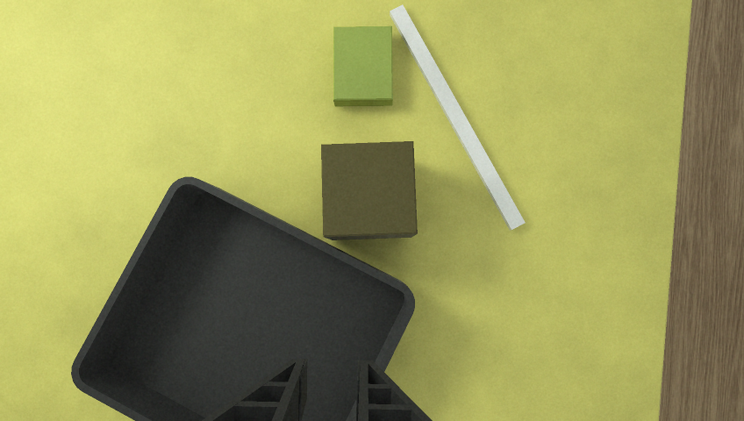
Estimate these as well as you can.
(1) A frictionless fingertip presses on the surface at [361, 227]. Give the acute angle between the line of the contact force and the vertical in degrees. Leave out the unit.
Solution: 0
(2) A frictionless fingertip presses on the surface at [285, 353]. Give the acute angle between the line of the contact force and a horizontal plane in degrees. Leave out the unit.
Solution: 90
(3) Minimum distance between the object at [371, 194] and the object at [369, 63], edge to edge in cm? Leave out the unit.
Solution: 4.1
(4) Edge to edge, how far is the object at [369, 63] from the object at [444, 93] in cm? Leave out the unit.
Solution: 0.6
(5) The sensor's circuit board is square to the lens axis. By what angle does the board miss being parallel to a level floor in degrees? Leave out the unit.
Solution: 6
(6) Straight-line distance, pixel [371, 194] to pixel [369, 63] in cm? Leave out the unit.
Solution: 10.8
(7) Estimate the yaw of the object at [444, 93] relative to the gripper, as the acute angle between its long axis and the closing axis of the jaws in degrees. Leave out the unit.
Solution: 61
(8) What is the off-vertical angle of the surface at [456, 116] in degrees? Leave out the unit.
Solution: 90
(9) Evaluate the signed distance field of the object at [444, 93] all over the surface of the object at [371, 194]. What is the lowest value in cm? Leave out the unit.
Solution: 4.0
